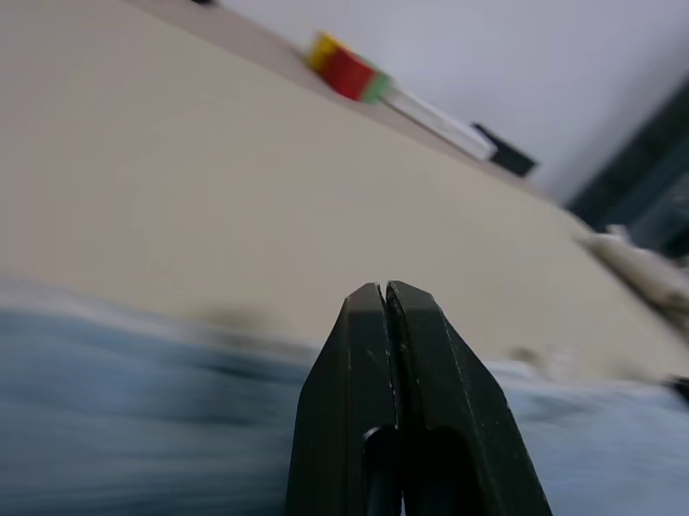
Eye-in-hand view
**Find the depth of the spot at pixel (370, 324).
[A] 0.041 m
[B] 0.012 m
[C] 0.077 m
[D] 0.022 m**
[C] 0.077 m

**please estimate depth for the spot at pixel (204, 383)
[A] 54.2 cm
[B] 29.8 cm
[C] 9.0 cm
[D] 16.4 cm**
[C] 9.0 cm

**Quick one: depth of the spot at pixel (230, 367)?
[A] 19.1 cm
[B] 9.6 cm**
[B] 9.6 cm

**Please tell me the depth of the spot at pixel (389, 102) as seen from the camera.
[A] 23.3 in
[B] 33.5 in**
[A] 23.3 in

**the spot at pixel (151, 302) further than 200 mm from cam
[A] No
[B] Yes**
[A] No

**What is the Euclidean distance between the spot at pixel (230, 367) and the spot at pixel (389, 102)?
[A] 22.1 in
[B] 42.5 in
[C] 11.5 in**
[A] 22.1 in

